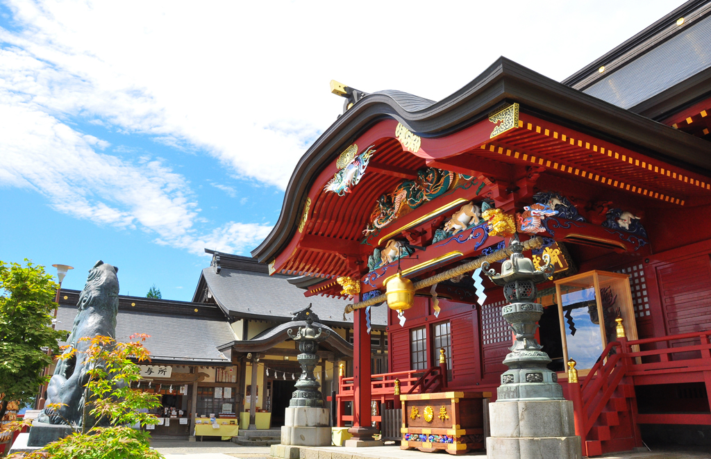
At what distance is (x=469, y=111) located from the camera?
218 inches

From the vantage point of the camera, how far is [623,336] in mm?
7125

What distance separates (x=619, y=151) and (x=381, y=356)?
17.5m

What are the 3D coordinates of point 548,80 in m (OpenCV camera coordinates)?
(1.95, -1.51, 5.16)

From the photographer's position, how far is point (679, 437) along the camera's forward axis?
7.03m

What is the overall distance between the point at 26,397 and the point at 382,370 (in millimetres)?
15078

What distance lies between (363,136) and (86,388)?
5023mm

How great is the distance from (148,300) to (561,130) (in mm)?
20402

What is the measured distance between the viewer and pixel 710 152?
20.6 ft

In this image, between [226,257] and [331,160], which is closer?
[331,160]

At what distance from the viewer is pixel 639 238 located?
740 centimetres

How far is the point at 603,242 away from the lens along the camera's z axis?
7.11 metres

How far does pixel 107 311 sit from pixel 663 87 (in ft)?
28.9

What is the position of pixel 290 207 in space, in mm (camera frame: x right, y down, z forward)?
(-1213, -415, 9539)

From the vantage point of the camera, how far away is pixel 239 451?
1289 centimetres

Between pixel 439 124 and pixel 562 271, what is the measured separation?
4.16 m

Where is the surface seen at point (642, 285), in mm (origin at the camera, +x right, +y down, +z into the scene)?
(4267, 825, 7590)

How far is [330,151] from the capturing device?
8.30 m

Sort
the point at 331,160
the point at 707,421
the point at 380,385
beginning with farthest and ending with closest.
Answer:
the point at 380,385, the point at 331,160, the point at 707,421

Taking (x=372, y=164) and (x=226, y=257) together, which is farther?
(x=226, y=257)

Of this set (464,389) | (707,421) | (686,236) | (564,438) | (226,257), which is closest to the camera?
(564,438)

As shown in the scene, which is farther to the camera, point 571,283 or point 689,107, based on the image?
point 571,283

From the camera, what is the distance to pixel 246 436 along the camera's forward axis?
1780cm
